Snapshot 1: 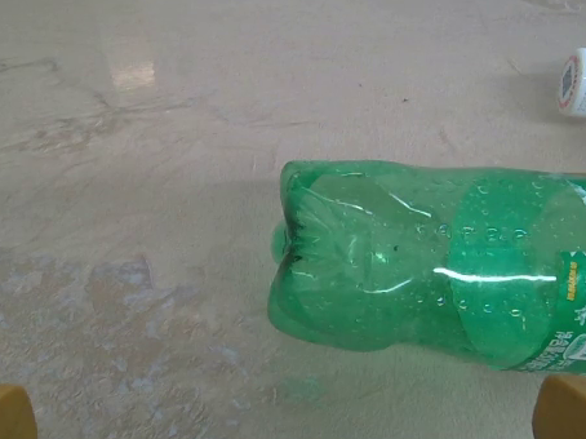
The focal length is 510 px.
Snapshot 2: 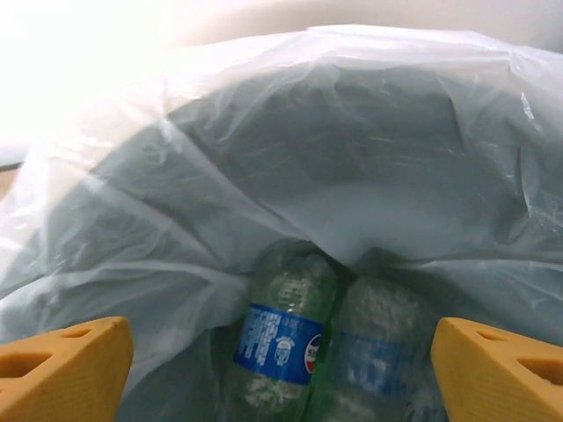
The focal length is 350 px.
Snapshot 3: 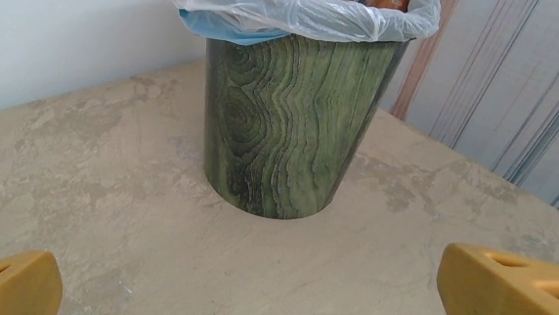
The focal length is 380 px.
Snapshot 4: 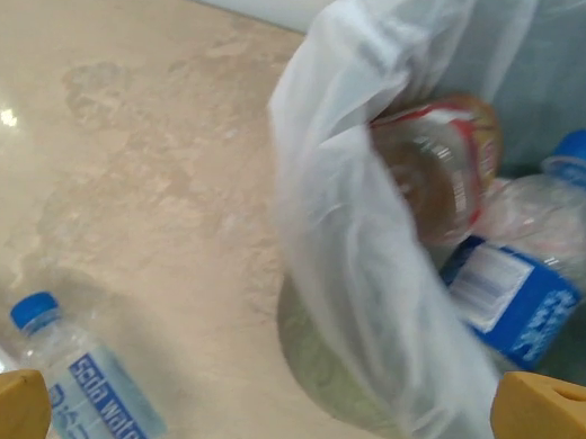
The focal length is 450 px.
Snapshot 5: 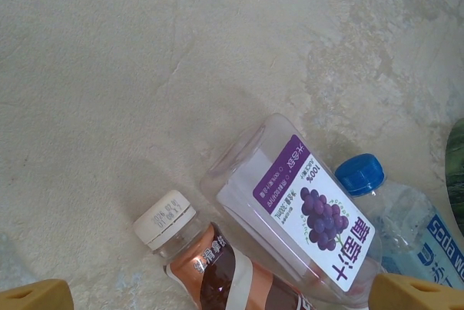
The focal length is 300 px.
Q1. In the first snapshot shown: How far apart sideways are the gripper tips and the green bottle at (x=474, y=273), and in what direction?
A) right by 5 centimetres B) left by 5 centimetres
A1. A

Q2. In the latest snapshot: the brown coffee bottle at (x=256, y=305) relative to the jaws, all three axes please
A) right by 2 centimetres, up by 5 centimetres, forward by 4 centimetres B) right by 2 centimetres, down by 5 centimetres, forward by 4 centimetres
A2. B

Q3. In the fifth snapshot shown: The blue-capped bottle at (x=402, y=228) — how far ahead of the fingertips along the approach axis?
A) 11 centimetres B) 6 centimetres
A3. A

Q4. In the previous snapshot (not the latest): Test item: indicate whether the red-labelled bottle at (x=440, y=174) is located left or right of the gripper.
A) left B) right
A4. B

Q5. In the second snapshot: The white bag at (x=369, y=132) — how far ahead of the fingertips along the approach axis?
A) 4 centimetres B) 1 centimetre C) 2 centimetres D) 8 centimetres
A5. D

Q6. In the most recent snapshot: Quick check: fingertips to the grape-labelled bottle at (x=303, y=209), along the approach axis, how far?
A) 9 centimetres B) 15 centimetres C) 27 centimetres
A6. A

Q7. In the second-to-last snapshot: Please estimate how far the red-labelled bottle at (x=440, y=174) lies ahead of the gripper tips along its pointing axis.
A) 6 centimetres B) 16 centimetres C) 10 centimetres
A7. C

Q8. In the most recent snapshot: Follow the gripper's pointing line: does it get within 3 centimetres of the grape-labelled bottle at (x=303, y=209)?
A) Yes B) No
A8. B

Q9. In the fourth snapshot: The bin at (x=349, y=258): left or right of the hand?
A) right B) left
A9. A

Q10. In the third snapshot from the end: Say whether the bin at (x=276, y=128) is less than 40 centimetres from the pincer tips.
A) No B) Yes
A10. B

